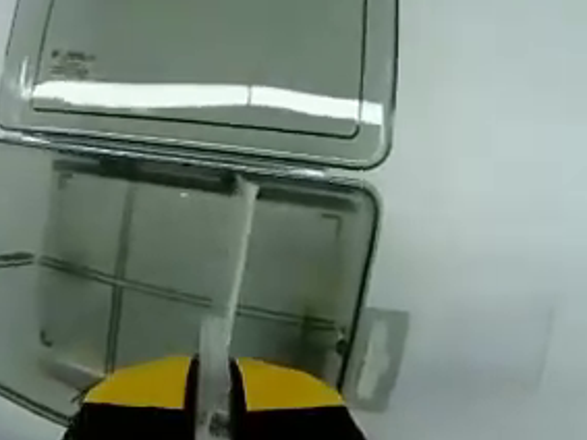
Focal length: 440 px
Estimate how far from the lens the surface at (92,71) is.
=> 15.9 centimeters
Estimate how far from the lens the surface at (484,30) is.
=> 17.4 centimeters
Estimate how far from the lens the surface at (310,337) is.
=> 18.4 centimeters
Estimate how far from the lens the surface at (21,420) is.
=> 20.2 centimeters
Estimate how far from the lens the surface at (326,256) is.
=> 18.3 centimeters
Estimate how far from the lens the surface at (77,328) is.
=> 19.5 centimeters
